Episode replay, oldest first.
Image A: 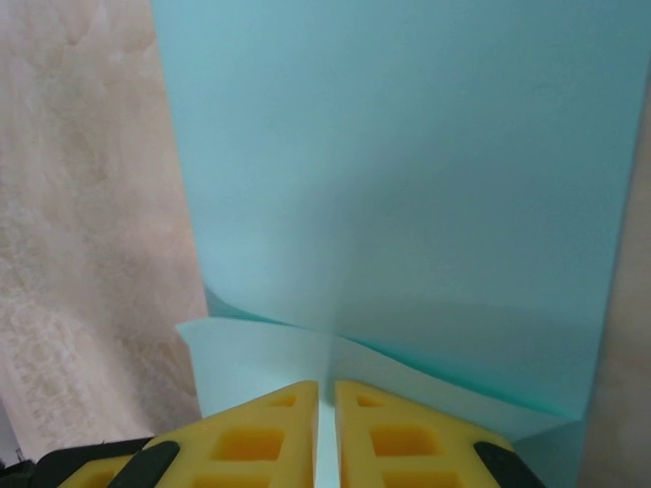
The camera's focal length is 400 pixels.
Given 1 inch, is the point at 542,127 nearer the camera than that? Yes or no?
no

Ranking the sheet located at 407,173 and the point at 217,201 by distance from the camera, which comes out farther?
point at 217,201

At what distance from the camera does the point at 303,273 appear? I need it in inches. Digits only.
3.7

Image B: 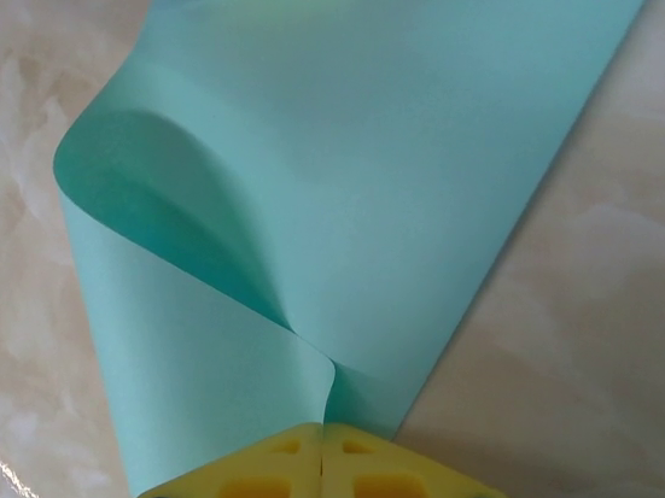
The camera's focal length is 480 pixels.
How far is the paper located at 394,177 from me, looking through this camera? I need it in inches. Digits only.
3.4

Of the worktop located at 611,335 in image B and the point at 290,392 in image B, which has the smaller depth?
worktop located at 611,335 in image B

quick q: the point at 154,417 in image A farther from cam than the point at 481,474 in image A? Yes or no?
yes

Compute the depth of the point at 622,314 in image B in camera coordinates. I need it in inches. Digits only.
2.8

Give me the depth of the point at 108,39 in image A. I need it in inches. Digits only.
4.6

